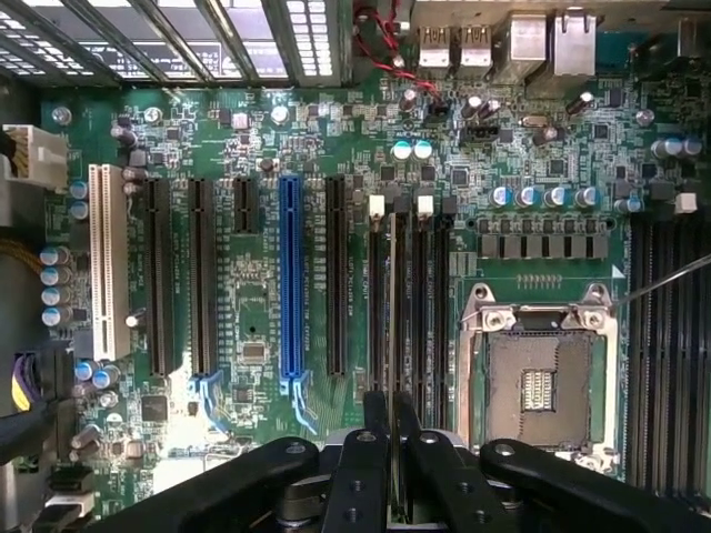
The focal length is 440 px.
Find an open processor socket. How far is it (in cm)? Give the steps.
Location: (539, 378)
Endpoints: (458, 378), (618, 378)
Apparent size = 618 − 458 = 160 px
True size ≈ 7.7 cm
Depth = focal length × true size ÷ apparent size = 440 × 7.7 ÷ 160 = 21.2 cm
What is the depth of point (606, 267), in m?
0.206
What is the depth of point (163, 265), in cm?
19.9
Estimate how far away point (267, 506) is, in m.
0.092
